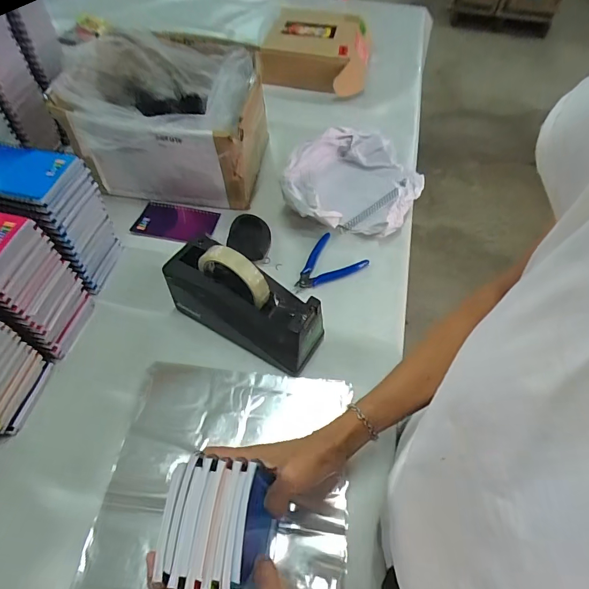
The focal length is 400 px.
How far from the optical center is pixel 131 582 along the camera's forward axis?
0.388 m

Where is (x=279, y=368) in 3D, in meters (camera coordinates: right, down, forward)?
(-0.019, 0.094, 0.509)

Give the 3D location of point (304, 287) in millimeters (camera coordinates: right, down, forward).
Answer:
(15, -10, 591)

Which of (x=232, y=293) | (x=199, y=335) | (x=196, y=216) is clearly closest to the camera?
(x=232, y=293)

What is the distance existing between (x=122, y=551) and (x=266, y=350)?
0.256 metres

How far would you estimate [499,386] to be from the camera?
218mm

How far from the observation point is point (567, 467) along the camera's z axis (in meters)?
0.184

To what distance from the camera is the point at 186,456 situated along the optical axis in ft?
1.492

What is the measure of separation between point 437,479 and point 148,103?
81.2 centimetres

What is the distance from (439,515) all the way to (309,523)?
195mm

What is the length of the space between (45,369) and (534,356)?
544mm

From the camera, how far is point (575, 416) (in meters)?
0.185

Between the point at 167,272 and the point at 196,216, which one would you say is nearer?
the point at 167,272

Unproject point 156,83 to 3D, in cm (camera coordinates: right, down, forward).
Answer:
(-26.3, -40.3, 76.1)

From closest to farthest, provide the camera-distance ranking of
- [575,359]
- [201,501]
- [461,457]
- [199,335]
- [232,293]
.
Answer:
[575,359]
[461,457]
[201,501]
[232,293]
[199,335]

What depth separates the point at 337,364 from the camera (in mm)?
518

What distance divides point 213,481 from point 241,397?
0.169m

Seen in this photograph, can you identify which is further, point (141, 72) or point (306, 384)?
point (141, 72)

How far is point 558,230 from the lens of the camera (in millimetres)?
216

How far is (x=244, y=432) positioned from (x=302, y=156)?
1.503 ft

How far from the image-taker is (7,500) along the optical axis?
42.9cm

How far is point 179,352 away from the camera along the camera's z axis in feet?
1.734

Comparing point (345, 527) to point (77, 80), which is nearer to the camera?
point (345, 527)
